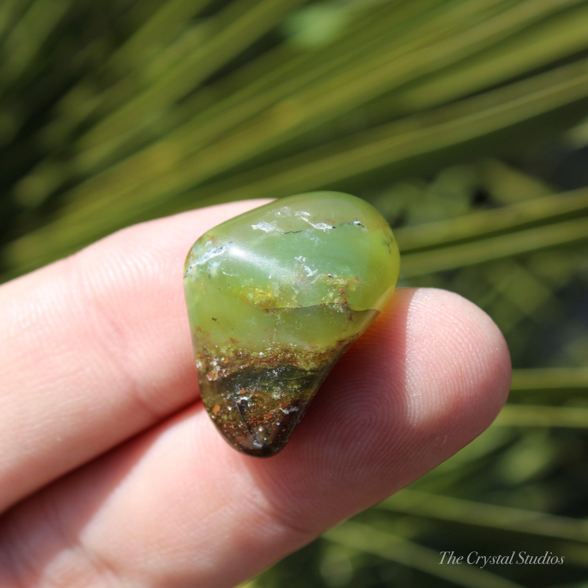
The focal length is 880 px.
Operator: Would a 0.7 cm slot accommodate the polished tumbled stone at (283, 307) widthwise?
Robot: Nope.
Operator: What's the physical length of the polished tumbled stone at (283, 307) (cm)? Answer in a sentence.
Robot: I'd put the polished tumbled stone at (283, 307) at 2.5 cm.
